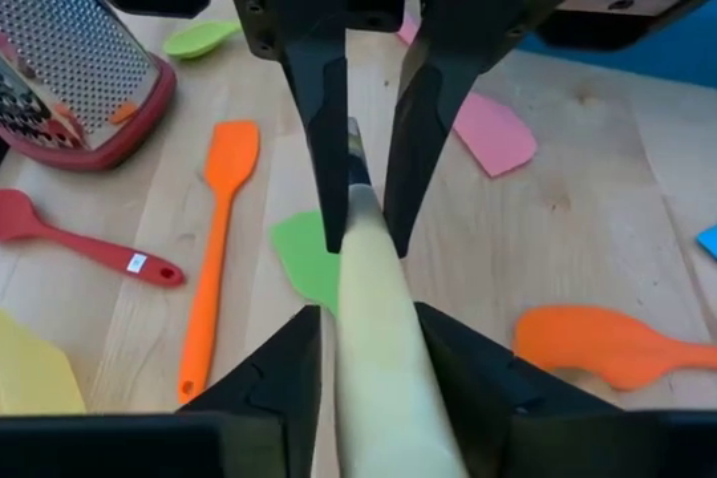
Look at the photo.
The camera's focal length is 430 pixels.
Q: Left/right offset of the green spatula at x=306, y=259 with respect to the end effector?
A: 1.9 cm left
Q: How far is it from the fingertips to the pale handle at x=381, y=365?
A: 3.3 cm
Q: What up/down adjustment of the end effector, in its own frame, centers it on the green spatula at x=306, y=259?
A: 4.5 cm down
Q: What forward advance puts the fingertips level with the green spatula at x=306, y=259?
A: 15.0 cm
